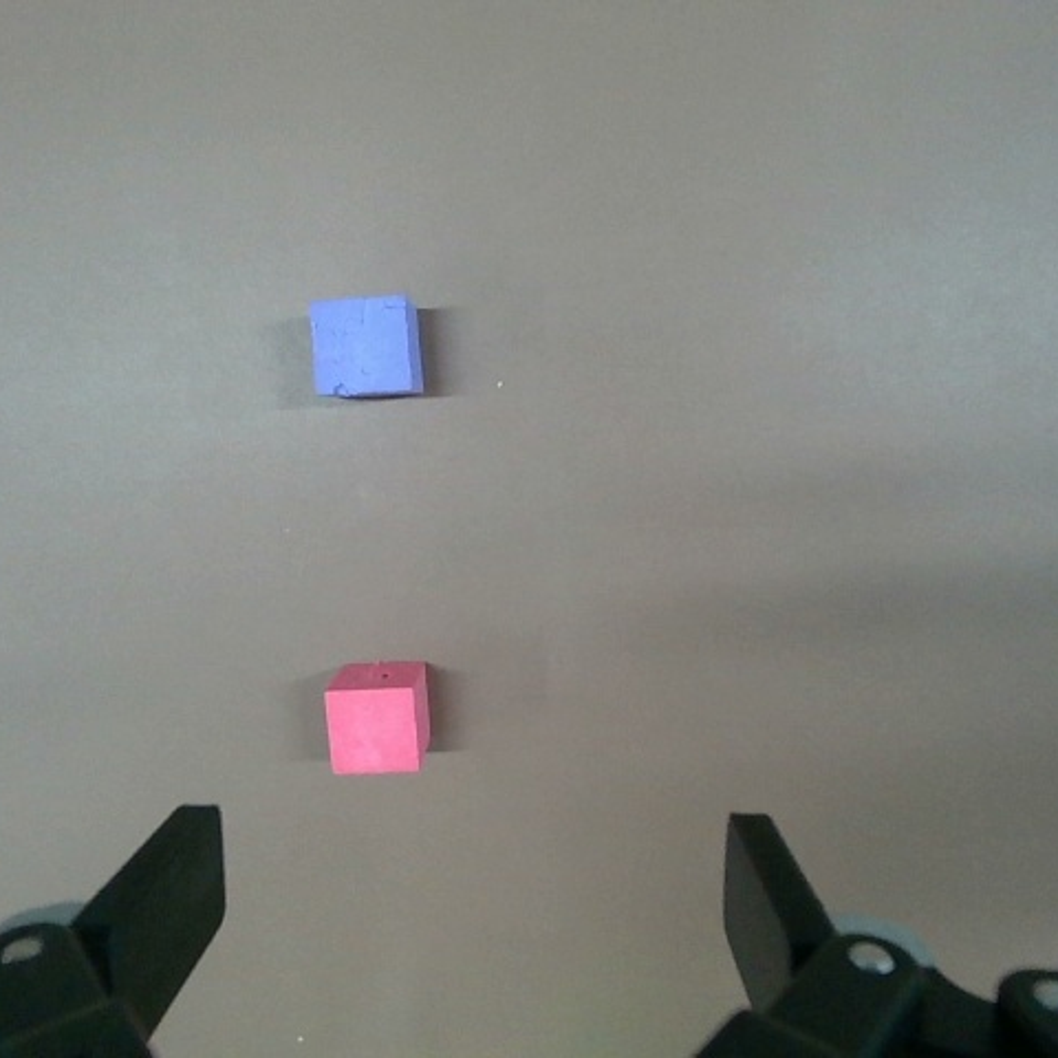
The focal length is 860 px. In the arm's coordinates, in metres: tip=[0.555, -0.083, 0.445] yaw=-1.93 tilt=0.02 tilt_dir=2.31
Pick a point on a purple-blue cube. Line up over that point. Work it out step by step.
Purple-blue cube: pixel (362, 336)
Spot straight below the gripper: (520, 561)
Offset right in the picture ~ -0.095 m
Offset up in the picture ~ 0.152 m
Picture right, in the arm's axes = (cos(yaw), sin(yaw)) = (cos(-1.93), sin(-1.93)) = (-0.352, -0.936)
Picture up, in the arm's axes = (-sin(yaw), cos(yaw)) = (0.936, -0.352)
Move = offset right * picture right + offset up * picture up = -0.095 * (-0.352, -0.936) + 0.152 * (0.936, -0.352) = (0.176, 0.035) m
New position = tip + move = (0.555, -0.083) + (0.176, 0.035) = (0.731, -0.048) m
Distance to move = sqrt(0.176**2 + 0.035**2) = 0.179 m
Lined up already (within 0.02 m)? 0.179 >= 0.02, so no
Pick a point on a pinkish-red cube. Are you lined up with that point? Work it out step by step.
Pinkish-red cube: pixel (378, 699)
Spot straight below the gripper: (520, 561)
Offset right in the picture ~ -0.096 m
Offset up in the picture ~ -0.084 m
Picture right, in the arm's axes = (cos(yaw), sin(yaw)) = (cos(-1.93), sin(-1.93)) = (-0.352, -0.936)
Picture up, in the arm's axes = (-sin(yaw), cos(yaw)) = (0.936, -0.352)
Move = offset right * picture right + offset up * picture up = -0.096 * (-0.352, -0.936) + (-0.084) * (0.936, -0.352) = (-0.045, 0.119) m
New position = tip + move = (0.555, -0.083) + (-0.045, 0.119) = (0.510, 0.036) m
Distance to move = sqrt((-0.045)**2 + 0.119**2) = 0.127 m
Lined up (within 0.02 m)? 0.127 >= 0.02, so no
